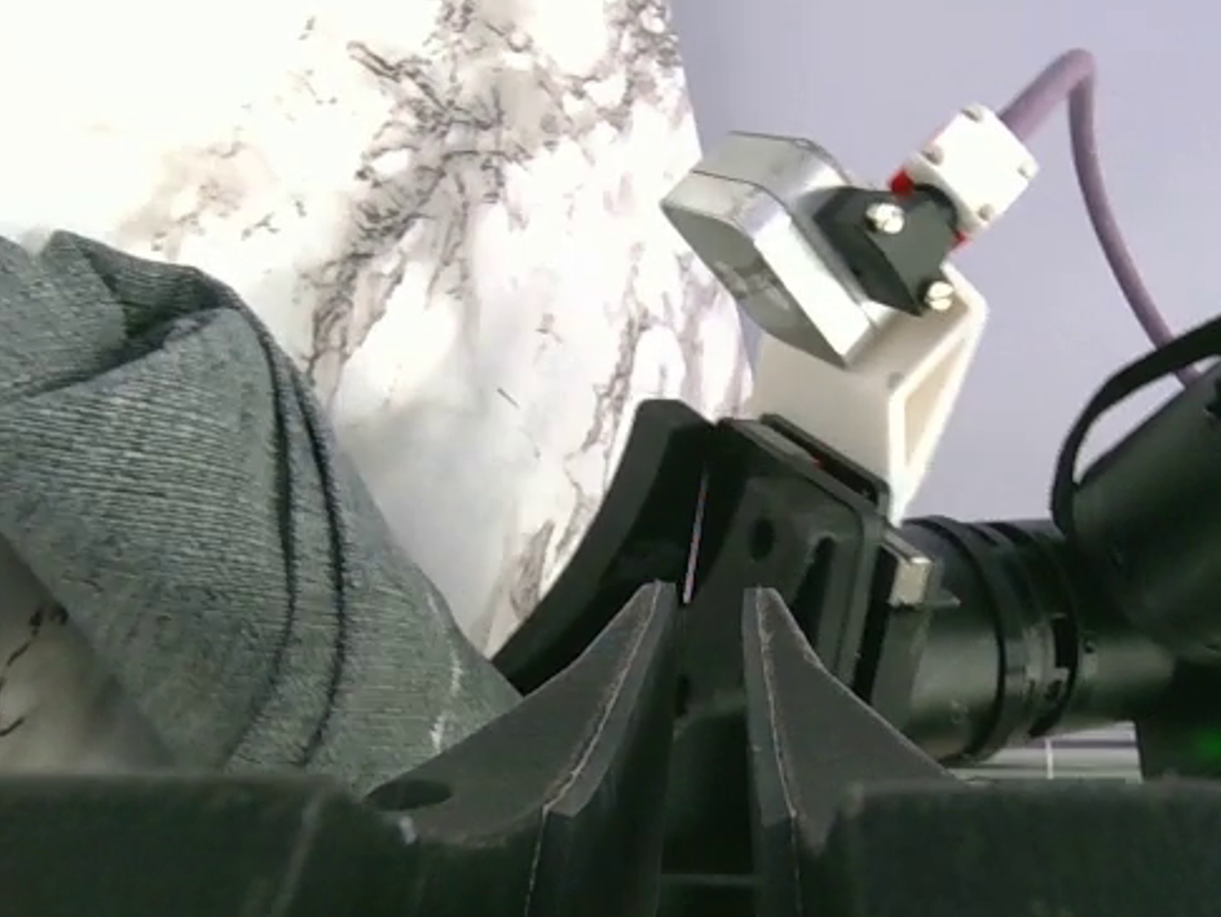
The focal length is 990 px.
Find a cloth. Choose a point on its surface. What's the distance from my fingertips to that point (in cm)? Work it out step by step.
Where the fingertips would meet: pixel (708, 609), depth ≈ 14.9 cm
Cloth: pixel (131, 433), depth ≈ 12.3 cm
Ahead = object depth - fingertip depth = 12.3 - 14.9 = -2.6 cm
Right of the fingertips ≈ -7.2 cm
Down from the fingertips ≈ -2.5 cm
Total distance = √(ahead² + right² + down²) = √((-2.6)² + (-7.2)² + (-2.5)²) = 8.1 cm
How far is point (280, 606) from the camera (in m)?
0.138
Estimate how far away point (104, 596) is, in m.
0.123
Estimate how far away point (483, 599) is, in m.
0.283
